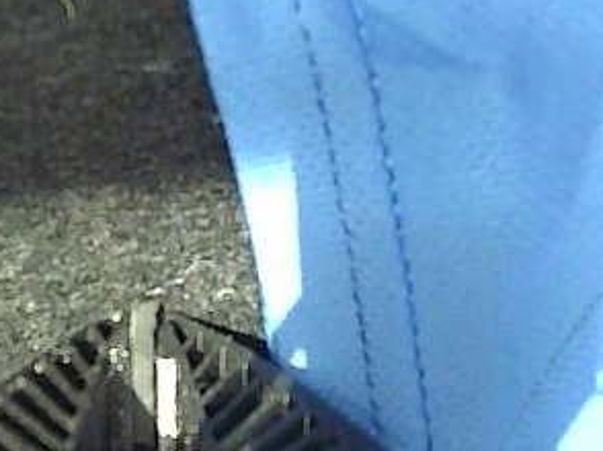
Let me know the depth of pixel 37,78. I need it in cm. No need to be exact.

Pixel 37,78 sits about 10 cm away.

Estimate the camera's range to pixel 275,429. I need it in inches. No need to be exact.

It's 4 in away.

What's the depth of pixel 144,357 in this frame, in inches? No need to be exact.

Maybe 4 in.

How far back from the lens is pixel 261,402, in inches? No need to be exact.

It's 4 in away.

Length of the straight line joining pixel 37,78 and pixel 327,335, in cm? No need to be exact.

They're about 5 cm apart.

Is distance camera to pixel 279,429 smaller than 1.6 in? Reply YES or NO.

NO

